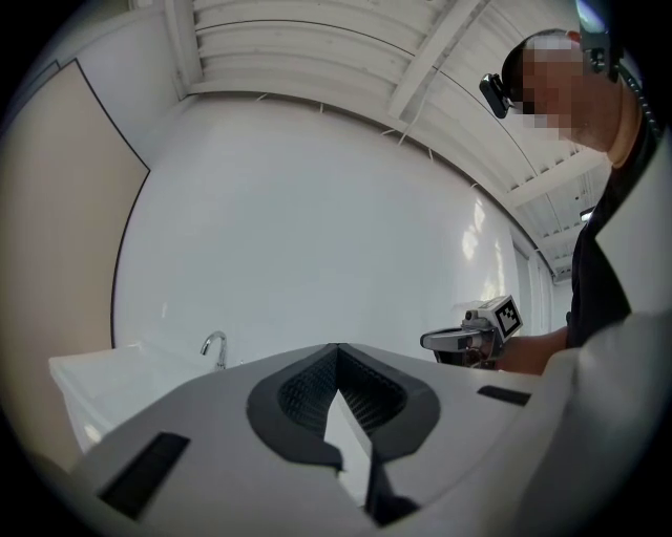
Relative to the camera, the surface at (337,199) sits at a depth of 87.8 cm.
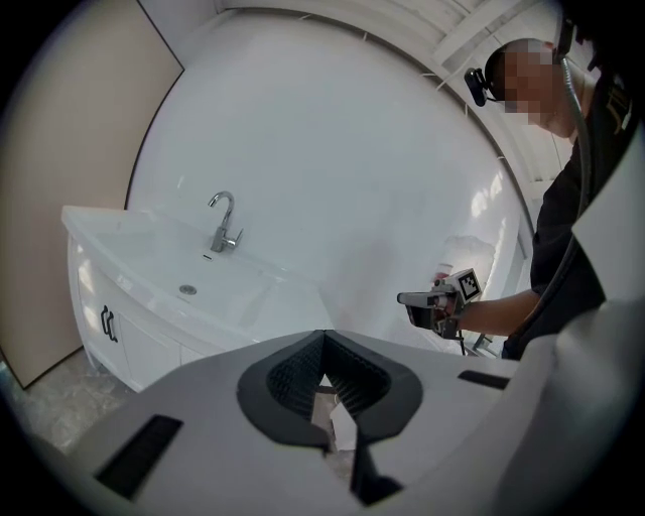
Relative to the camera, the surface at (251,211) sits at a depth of 64.9 cm.
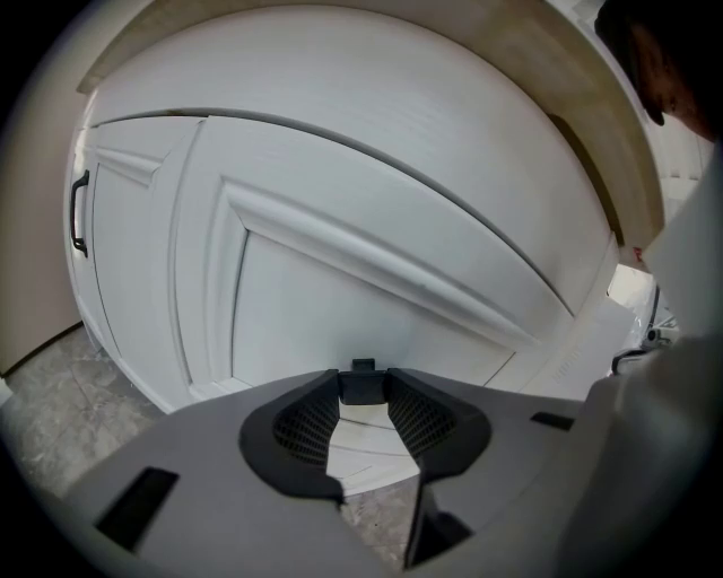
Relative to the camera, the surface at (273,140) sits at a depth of 6.2 cm.
